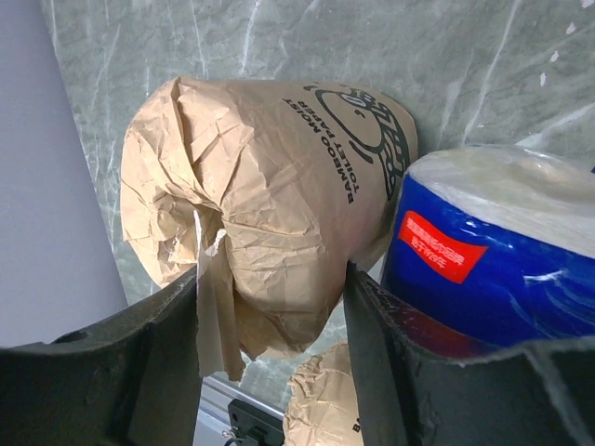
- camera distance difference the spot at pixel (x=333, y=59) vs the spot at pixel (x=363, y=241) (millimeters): 71
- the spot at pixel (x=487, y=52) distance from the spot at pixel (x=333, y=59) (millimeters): 78
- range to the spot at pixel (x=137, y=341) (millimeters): 75
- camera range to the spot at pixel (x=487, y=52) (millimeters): 163
